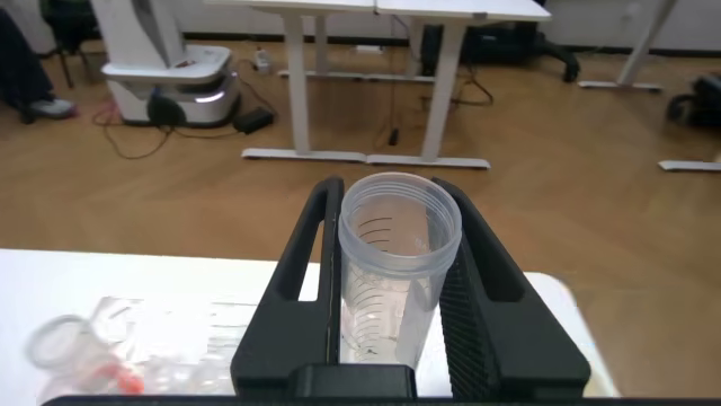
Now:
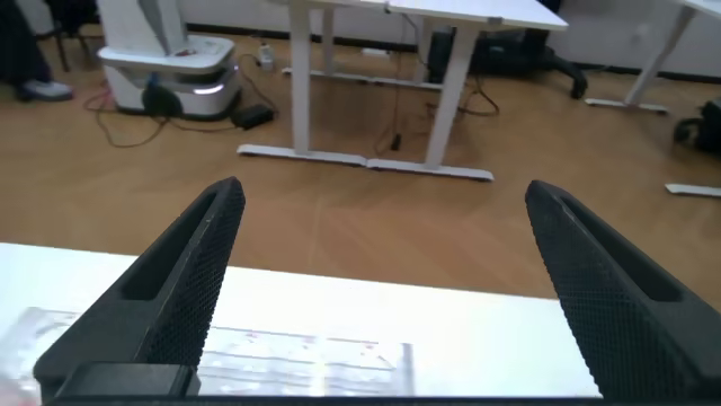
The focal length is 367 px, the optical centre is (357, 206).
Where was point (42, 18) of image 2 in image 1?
[43, 38]
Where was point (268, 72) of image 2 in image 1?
[265, 76]
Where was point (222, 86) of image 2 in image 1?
[223, 93]
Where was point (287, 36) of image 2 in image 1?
[282, 39]
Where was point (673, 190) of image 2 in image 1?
[666, 166]
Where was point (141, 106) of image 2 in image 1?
[146, 118]
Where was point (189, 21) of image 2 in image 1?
[185, 31]
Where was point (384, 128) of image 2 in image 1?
[381, 123]
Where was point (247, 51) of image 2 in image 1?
[243, 56]
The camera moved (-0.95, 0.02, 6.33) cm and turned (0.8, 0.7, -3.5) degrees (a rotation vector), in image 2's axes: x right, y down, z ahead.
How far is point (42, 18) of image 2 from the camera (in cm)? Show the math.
Match in image 1: (43, 38)
Lens distortion: small
Without the rotation = (43, 38) rotated by (-0.8, -0.7, 3.5) degrees = (48, 23)
Shift in x = 48 - 42 = 6 px, too small to triangulate
Depth: about 255.7 cm
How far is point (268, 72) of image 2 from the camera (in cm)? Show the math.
Match in image 1: (265, 76)
Lens distortion: small
Without the rotation = (265, 76) rotated by (-0.8, -0.7, 3.5) degrees = (269, 76)
Shift in y = 76 - 72 = 4 px, too small to triangulate
Depth: about 240.0 cm
